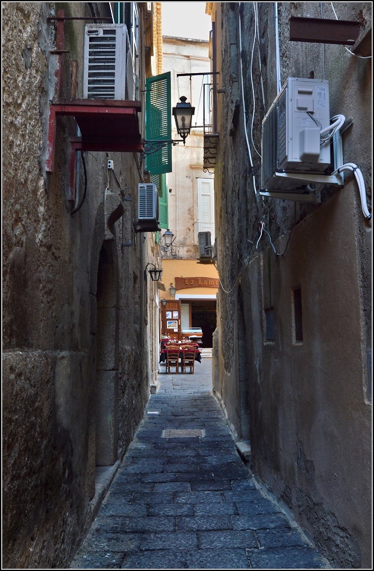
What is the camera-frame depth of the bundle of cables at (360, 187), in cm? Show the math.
Edges: (335, 170), (371, 220)
Real size across the view ≈ 29.7 cm
Size in the image = √((371 − 335)² + (220 − 170)²) = 62 px
Focal length ≈ 510 px
Depth = focal length × real size ÷ size in the image = 510 × 29.7 ÷ 62 = 244.3 cm
